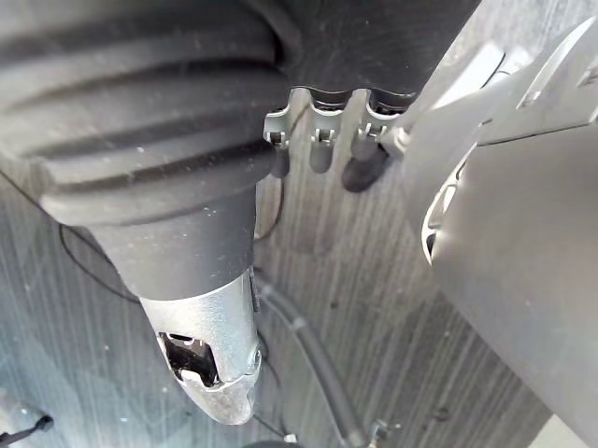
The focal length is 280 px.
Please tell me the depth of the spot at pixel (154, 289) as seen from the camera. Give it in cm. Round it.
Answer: 6 centimeters from the camera.
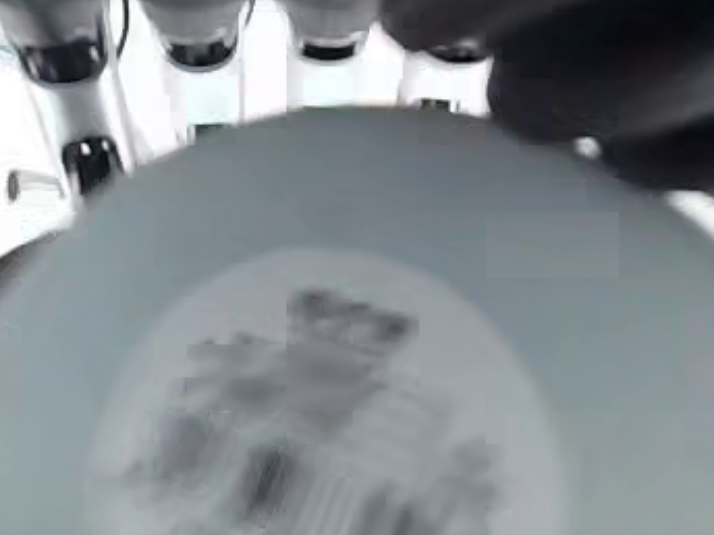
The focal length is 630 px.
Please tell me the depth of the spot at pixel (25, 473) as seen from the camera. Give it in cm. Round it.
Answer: 7 centimeters from the camera.
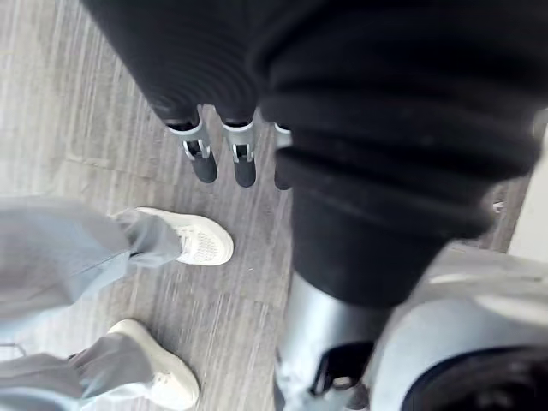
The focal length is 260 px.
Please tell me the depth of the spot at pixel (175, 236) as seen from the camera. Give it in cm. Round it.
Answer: 48 centimeters from the camera.
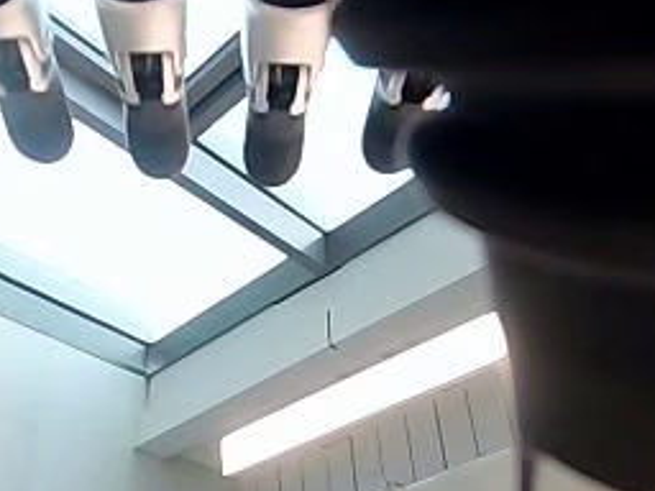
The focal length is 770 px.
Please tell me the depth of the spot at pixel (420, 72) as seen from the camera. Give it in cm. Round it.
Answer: 7 centimeters from the camera.
